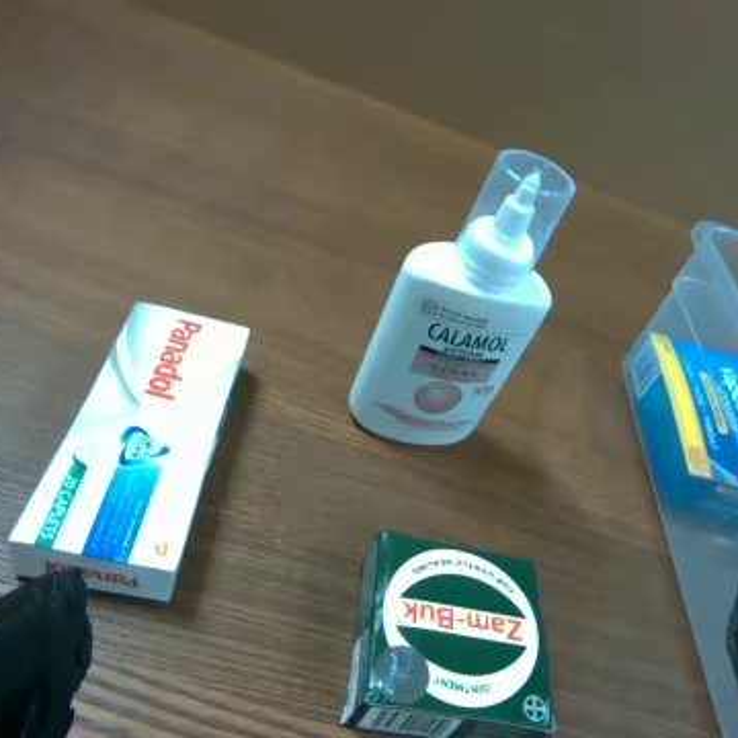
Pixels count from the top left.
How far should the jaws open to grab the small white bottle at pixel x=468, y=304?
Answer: about 0.060 meters
